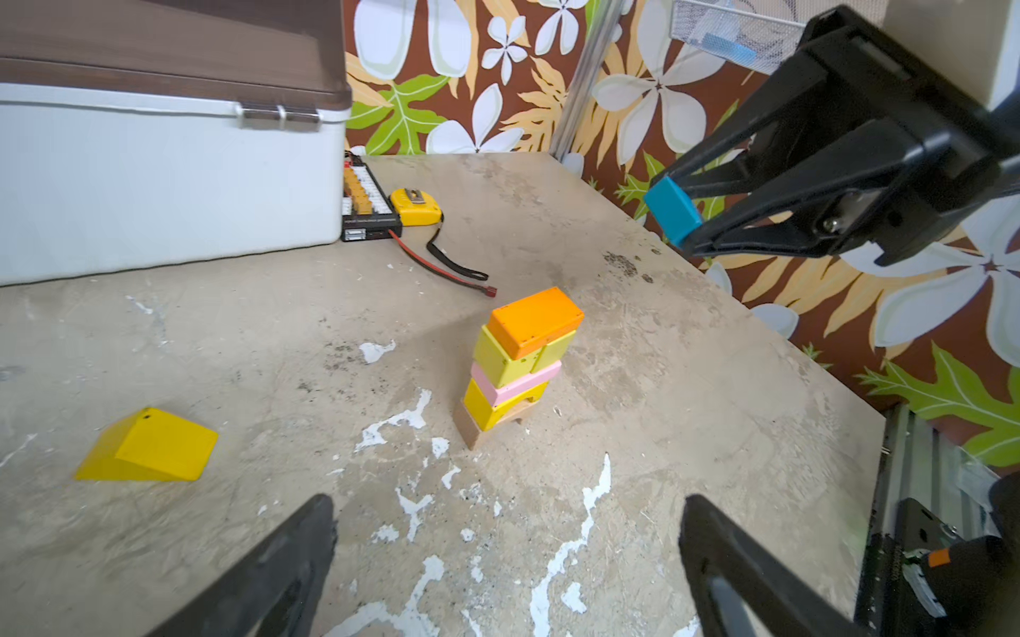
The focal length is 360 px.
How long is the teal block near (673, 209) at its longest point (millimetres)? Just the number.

30

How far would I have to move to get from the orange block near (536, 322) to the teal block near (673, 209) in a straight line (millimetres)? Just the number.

92

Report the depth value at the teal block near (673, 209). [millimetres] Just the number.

172

